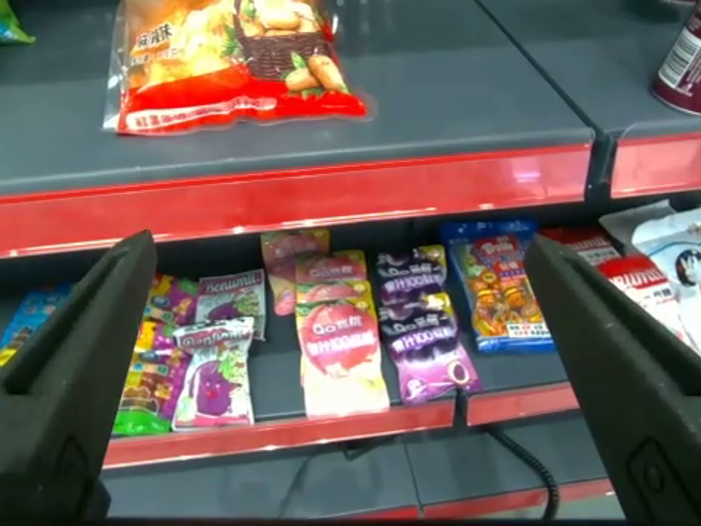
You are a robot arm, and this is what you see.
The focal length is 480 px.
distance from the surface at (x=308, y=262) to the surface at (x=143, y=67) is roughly 18.6 in
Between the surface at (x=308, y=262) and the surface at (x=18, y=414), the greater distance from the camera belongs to the surface at (x=308, y=262).
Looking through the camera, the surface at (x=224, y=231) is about 12.1 in away.
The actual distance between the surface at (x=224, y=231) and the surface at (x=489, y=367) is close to 19.4 in.
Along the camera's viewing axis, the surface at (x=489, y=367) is 26.8 in out.
